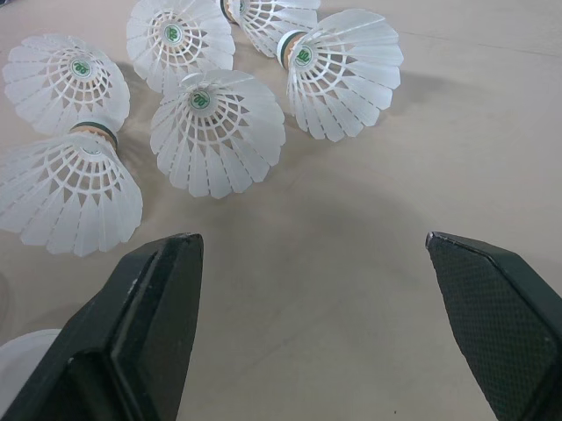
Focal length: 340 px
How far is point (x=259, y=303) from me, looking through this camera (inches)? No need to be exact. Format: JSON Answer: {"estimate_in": 5}
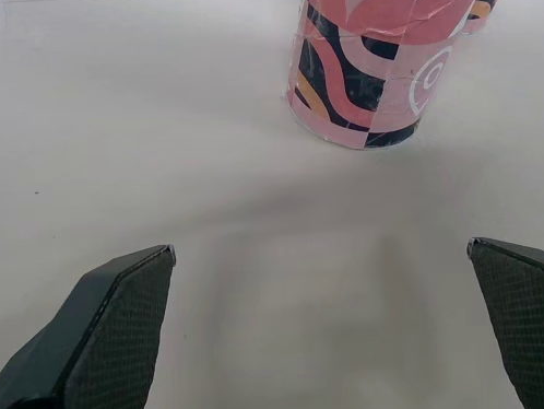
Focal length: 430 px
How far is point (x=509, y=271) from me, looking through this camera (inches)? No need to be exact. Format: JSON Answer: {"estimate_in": 3}
